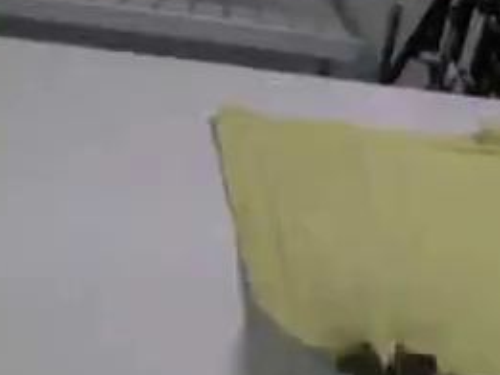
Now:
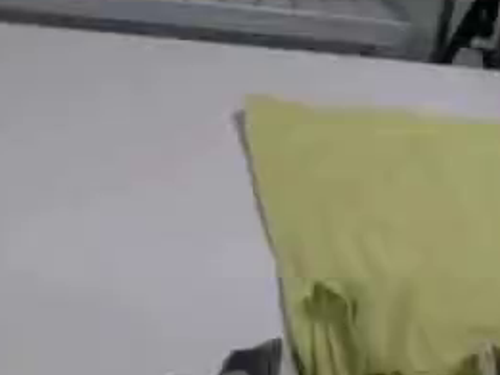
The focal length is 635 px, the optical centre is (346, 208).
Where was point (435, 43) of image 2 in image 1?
[384, 57]
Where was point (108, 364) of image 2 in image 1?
[131, 295]
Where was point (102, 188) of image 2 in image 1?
[112, 179]
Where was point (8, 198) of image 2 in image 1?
[44, 184]
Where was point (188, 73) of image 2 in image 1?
[170, 87]
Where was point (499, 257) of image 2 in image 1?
[404, 236]
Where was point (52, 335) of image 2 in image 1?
[91, 277]
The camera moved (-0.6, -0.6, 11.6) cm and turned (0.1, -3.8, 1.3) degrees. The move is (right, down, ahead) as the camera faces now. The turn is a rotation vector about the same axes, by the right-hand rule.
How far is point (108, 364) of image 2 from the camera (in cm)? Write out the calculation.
In image 1: (131, 295)
Lens distortion: small
Without the rotation = (131, 295) rotated by (-0.1, 3.8, -1.3) degrees = (179, 299)
Shift in x = 179 - 108 = 71 px
Pixels from centre = 179 - 346 = -167 px
Depth = (focal length · move right - pixels from centre · move ahead) / shift = (635 · (-0.6) - (-167) · 11.6) / 71 = (-381 - (-1937.2)) / 71 = 1556.2 / 71 = 21.9 cm
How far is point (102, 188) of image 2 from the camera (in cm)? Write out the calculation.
In image 1: (112, 179)
Lens distortion: small
Without the rotation = (112, 179) rotated by (-0.1, 3.8, -1.3) degrees = (158, 185)
Shift in x = 158 - 102 = 56 px
Pixels from centre = 158 - 346 = -188 px
Depth = (focal length · move right - pixels from centre · move ahead) / shift = (635 · (-0.6) - (-188) · 11.6) / 56 = (-381 - (-2180.8)) / 56 = 1799.8 / 56 = 32.1 cm
